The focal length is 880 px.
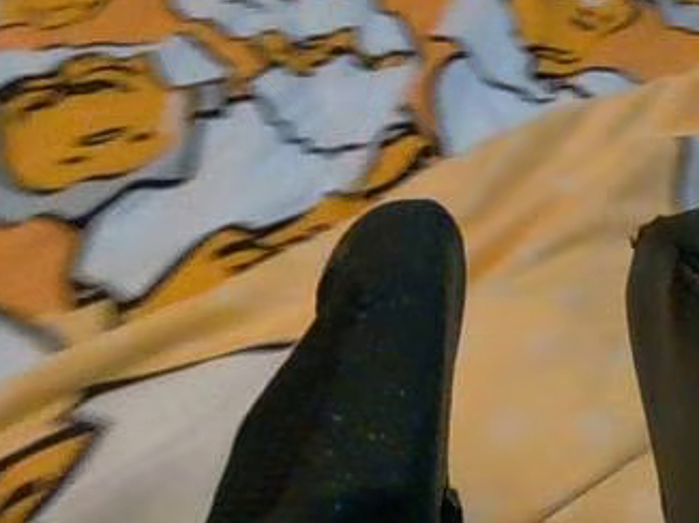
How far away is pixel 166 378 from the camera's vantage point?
0.34m

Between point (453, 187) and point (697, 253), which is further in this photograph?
point (453, 187)

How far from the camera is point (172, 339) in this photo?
35.6 centimetres

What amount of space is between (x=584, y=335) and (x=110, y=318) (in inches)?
8.24

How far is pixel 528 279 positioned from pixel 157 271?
0.18 meters

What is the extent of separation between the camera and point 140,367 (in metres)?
0.35

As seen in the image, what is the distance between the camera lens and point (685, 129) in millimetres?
397

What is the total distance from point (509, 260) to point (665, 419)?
23.2cm

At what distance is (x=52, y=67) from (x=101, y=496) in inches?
13.19

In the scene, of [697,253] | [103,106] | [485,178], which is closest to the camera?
[697,253]

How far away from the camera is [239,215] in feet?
1.43

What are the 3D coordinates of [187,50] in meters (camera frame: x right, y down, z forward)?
(-0.103, -0.135, 0.575)

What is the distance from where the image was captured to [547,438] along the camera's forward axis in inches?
10.37

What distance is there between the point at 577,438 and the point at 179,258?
0.724ft

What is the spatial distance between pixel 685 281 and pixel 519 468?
0.19 metres

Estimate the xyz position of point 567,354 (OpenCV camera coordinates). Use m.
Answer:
(0.070, 0.030, 0.278)

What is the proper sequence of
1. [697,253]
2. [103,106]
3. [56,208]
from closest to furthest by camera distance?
1. [697,253]
2. [56,208]
3. [103,106]

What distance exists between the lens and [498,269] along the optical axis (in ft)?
1.03

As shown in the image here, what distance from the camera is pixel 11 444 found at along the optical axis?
33.9 centimetres

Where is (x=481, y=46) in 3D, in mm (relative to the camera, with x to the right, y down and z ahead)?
(82, -133, 534)

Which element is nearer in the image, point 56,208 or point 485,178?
point 485,178

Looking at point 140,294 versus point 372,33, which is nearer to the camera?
point 140,294

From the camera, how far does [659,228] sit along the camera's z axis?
0.09 meters
